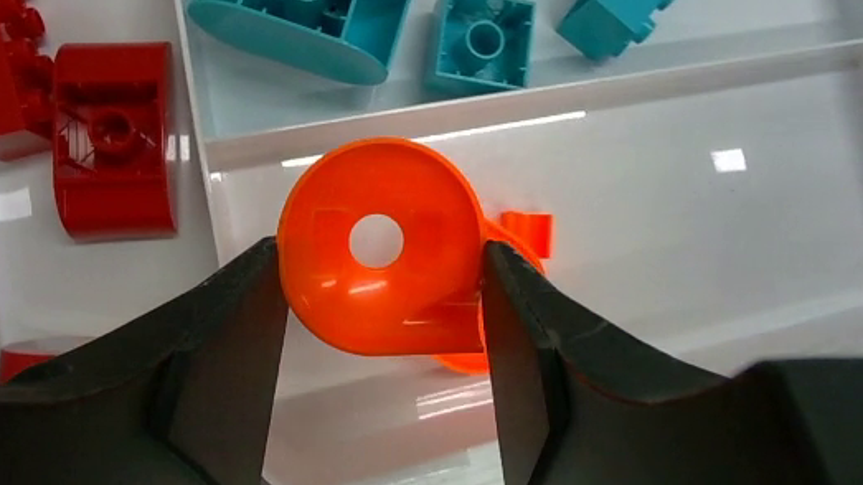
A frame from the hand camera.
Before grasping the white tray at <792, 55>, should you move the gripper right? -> yes
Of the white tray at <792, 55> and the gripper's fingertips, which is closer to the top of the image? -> the white tray at <792, 55>
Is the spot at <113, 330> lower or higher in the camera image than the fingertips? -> lower
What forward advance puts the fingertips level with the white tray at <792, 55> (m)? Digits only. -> 0.099
